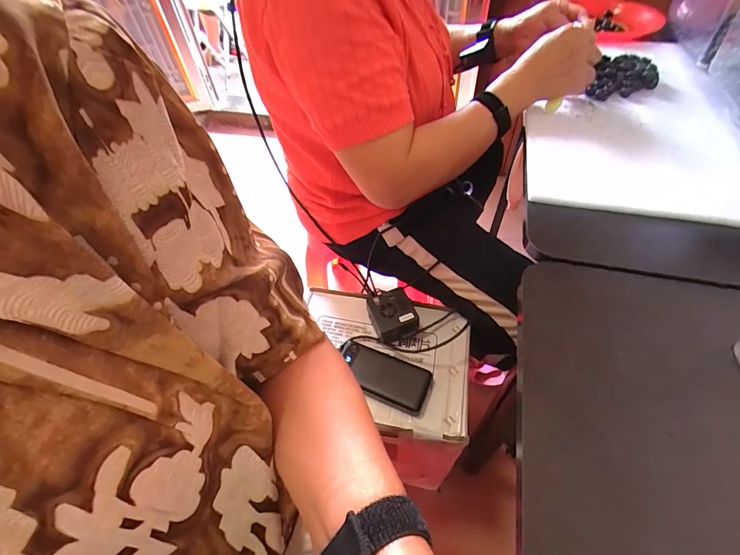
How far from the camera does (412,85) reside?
483 mm

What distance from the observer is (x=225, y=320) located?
0.22 meters

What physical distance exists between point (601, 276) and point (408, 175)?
266mm

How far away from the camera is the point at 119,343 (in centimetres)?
16.3

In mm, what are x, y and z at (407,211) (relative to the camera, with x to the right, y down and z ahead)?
(68, -118, 645)

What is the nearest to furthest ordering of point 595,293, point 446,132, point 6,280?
point 6,280, point 595,293, point 446,132

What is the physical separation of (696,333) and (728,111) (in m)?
0.42

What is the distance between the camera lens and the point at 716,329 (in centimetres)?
31.2

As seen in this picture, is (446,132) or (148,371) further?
(446,132)

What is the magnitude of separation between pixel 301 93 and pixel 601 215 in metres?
0.39

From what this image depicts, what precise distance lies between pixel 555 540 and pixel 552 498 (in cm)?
2.3

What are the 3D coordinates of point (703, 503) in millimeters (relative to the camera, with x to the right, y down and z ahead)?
(214, 145, 230)

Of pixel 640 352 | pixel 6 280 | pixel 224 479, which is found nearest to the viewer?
pixel 6 280

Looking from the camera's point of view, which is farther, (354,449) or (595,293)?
(595,293)

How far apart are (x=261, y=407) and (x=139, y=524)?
0.259 feet

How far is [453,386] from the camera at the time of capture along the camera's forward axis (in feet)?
1.99

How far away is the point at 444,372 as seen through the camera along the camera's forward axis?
616mm

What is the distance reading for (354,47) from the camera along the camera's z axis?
40.5 cm

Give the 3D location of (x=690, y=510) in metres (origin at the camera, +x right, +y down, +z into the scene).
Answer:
(0.204, 0.148, 0.228)

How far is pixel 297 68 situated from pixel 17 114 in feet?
1.19

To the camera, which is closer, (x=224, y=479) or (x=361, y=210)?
(x=224, y=479)

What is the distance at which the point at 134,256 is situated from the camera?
160mm

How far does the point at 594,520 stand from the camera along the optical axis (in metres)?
0.23
